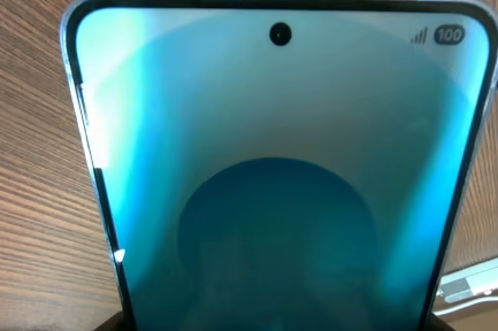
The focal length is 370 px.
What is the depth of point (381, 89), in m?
0.062
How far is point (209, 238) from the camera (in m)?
0.074
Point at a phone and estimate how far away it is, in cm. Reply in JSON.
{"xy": [282, 110], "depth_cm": 6.4}
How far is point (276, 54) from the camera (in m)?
0.061
